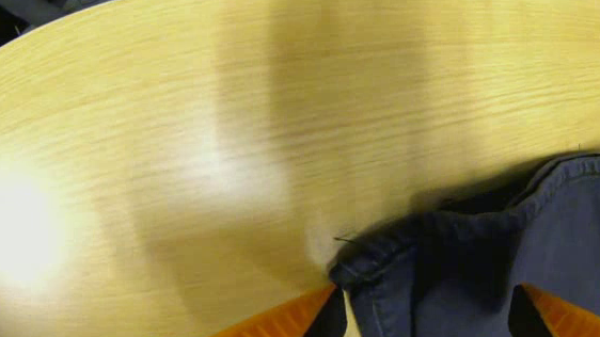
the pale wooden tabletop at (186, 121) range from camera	156mm
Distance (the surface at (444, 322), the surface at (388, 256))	61mm
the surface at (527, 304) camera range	108mm
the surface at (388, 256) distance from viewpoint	154mm
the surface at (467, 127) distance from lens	169mm
